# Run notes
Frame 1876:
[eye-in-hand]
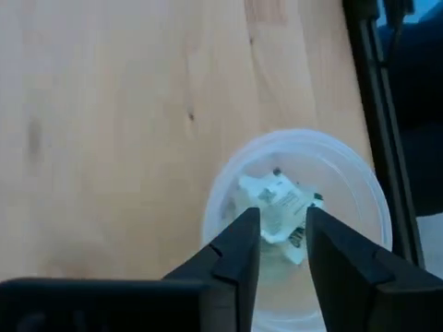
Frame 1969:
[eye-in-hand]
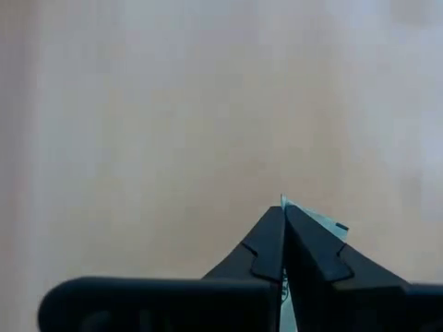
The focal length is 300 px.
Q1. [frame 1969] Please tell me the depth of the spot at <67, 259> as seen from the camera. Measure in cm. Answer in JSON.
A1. {"estimate_cm": 17.0}

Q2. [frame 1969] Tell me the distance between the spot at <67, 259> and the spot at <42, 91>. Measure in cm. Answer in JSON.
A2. {"estimate_cm": 9.9}

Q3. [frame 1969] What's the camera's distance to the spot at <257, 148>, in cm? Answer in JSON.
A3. {"estimate_cm": 19.0}

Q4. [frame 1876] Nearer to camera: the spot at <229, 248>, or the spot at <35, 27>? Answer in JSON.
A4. {"estimate": "spot at <229, 248>"}

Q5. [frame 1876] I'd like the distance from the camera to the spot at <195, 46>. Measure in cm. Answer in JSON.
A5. {"estimate_cm": 21.0}

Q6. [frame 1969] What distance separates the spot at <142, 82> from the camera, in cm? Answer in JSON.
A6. {"estimate_cm": 19.1}

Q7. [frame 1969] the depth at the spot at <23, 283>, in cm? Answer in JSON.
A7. {"estimate_cm": 16.6}

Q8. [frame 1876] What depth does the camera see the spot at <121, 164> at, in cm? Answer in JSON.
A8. {"estimate_cm": 18.4}

